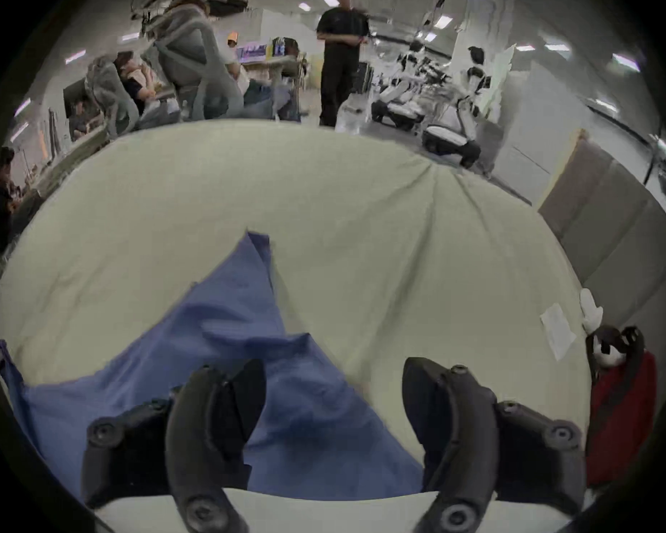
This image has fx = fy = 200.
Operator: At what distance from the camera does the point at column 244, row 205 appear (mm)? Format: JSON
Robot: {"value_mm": 243}
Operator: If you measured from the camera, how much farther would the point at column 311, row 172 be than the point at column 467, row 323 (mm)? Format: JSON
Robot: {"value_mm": 137}
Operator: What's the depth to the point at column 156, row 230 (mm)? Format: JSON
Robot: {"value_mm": 198}
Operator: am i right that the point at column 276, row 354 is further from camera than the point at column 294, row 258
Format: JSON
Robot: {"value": false}
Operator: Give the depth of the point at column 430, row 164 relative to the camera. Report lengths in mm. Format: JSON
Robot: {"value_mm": 439}
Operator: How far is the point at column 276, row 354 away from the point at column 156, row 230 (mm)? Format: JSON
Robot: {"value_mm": 227}
